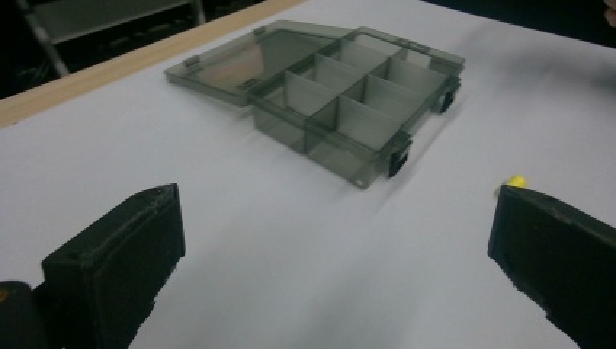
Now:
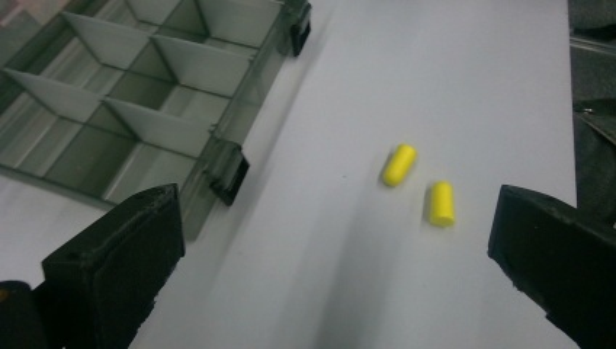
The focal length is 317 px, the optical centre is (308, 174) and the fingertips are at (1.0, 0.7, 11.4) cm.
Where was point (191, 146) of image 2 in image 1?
[371, 140]
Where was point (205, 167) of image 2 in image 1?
[394, 142]
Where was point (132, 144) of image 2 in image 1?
[329, 132]
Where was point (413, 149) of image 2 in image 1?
[524, 179]
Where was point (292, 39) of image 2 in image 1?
[443, 101]
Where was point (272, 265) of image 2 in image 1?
[414, 218]
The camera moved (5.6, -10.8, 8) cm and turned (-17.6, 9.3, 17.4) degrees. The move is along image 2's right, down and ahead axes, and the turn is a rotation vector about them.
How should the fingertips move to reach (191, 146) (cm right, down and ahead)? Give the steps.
In image 1: (371, 140)
Lens distortion: small
Corrected for the turn = (371, 140) rotated by (17.6, -9.3, -17.4) degrees = (293, 26)
Shift in y = 26 - 146 = -120 px
Pixels from centre = 26 - 174 = -148 px
Depth = (focal length * move down - pixels from centre * move ahead) / shift = (317 * (-10.8) - (-148) * 8) / (-120) = (-3423.6 - (-1184)) / (-120) = -2239.6 / (-120) = 18.7 cm
Right of the camera = (x - centre x) * depth / focal length = (191 - 308) * 18.7 / 317 = -6.9 cm
Down from the camera = (y - centre y) * depth / focal length = (146 - 174) * 18.7 / 317 = -1.7 cm
From the fingertips = (right, down, depth) - fingertips = (-6.9, -1.7, 18.7) - (1.0, 0.7, 11.4) = (-7.9, -2.4, 7.3) cm
If I closed now, would that point be between the fingertips? no
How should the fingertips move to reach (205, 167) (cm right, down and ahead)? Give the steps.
In image 1: (394, 142)
Lens distortion: small
Corrected for the turn = (394, 142) rotated by (17.6, -9.3, -17.4) degrees = (317, 22)
Shift in y = 22 - 167 = -145 px
Pixels from centre = 22 - 174 = -152 px
Depth = (focal length * move down - pixels from centre * move ahead) / shift = (317 * (-10.8) - (-152) * 8) / (-145) = (-3423.6 - (-1216)) / (-145) = -2207.6 / (-145) = 15.2 cm
Right of the camera = (x - centre x) * depth / focal length = (205 - 308) * 15.2 / 317 = -4.9 cm
Down from the camera = (y - centre y) * depth / focal length = (167 - 174) * 15.2 / 317 = -0.3 cm
From the fingertips = (right, down, depth) - fingertips = (-4.9, -0.3, 15.2) - (1.0, 0.7, 11.4) = (-5.9, -1.0, 3.8) cm
If I closed now, would that point be between the fingertips? no
